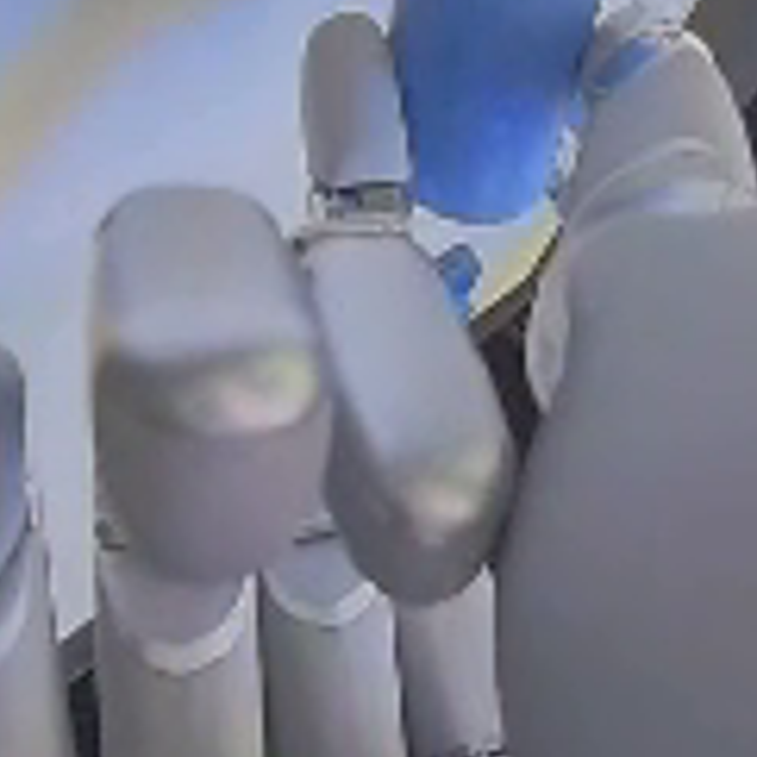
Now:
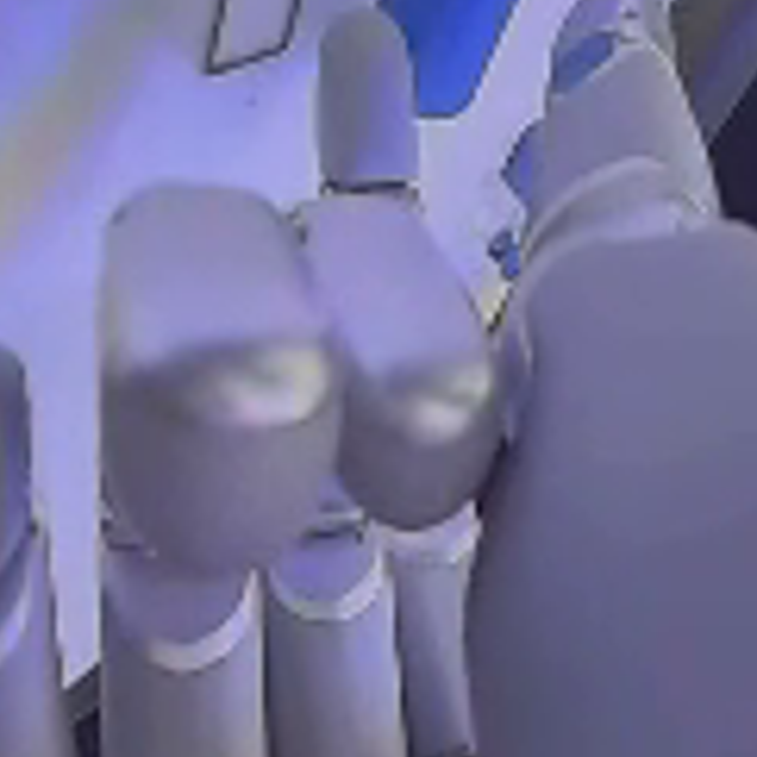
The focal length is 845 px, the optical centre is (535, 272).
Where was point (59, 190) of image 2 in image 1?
[221, 70]
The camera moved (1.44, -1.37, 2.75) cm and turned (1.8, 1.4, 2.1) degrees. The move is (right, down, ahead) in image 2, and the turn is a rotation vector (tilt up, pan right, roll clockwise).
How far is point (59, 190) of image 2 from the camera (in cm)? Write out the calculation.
In image 1: (221, 70)
Lens distortion: too large to triangulate
Depth by eye ≈ 13.3 cm
